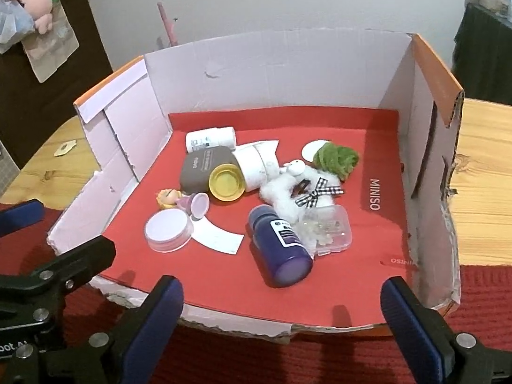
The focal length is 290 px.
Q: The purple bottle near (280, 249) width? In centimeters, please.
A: 2.4 cm
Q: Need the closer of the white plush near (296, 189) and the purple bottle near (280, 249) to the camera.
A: the purple bottle
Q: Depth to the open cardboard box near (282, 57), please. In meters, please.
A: 0.249 m
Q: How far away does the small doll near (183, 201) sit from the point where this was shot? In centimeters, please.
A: 23.2 cm
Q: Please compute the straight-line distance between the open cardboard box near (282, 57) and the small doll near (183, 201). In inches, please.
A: 6.3 in
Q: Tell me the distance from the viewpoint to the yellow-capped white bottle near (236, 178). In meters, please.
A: 0.237 m
